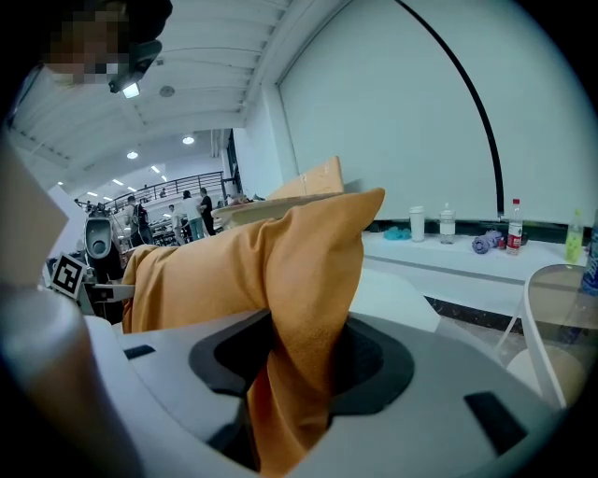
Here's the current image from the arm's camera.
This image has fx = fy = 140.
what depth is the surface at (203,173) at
5.62 meters
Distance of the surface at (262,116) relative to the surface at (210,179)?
5.82 meters
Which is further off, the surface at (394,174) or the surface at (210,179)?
the surface at (210,179)
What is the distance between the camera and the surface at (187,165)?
5.14 meters
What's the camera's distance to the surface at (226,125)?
2.12 meters
